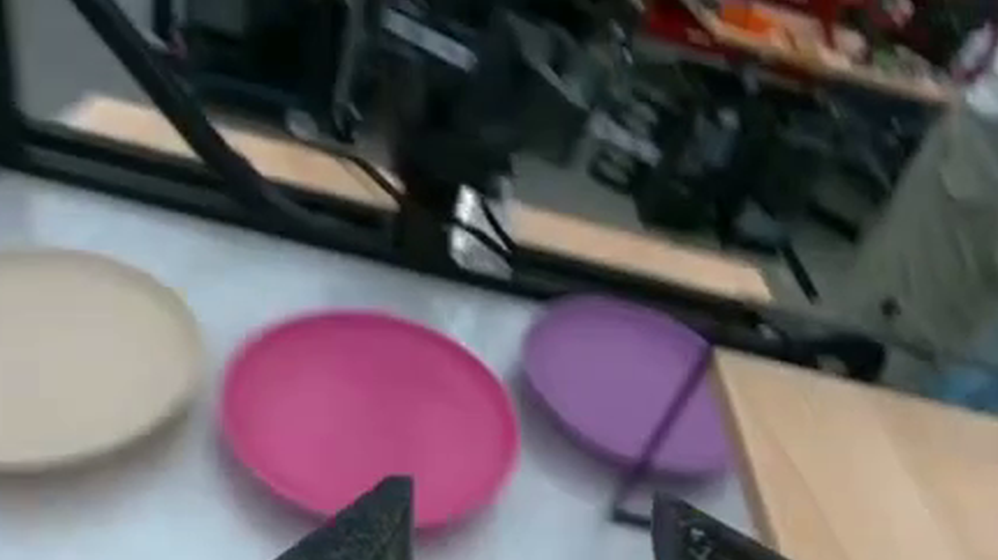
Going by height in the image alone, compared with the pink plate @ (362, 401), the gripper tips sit lower.
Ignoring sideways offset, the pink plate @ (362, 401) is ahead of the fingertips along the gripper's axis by 36.8 cm.
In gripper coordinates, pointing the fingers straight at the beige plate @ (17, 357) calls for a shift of 27.5 cm left and 9.4 cm down.
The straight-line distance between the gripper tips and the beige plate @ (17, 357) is 44.2 cm.
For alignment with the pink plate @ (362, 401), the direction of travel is left.
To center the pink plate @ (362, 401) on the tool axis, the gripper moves 7.0 cm left and 13.7 cm down.
